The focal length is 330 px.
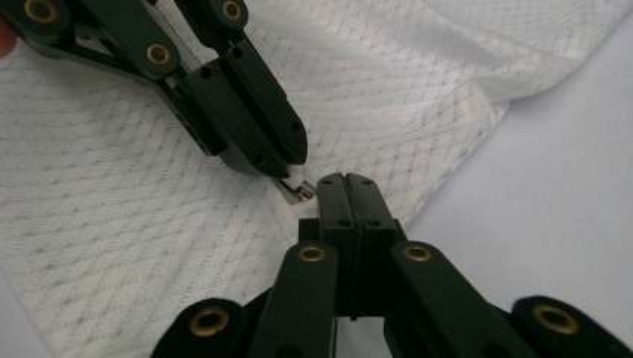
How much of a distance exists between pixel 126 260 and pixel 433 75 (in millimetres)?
139

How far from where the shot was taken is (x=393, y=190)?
0.117 m

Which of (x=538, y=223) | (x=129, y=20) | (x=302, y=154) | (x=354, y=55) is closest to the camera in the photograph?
(x=129, y=20)

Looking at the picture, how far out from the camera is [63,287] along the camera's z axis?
9.5 cm

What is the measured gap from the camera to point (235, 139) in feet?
0.286

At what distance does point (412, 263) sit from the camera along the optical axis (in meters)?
0.060

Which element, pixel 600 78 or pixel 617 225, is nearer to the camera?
pixel 617 225

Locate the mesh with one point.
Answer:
(135, 224)

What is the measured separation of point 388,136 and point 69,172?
11.8 centimetres

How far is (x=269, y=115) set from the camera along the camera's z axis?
0.093 m

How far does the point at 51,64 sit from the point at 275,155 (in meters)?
0.112

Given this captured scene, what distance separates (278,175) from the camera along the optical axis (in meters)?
0.096

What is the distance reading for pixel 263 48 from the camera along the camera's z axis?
14.5 centimetres

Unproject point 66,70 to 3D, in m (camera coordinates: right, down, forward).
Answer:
(-0.103, -0.045, 0.133)

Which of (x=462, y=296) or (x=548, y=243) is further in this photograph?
(x=548, y=243)

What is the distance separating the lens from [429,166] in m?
0.121

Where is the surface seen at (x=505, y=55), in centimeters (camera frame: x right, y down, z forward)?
(8.1, -5.3, 13.8)
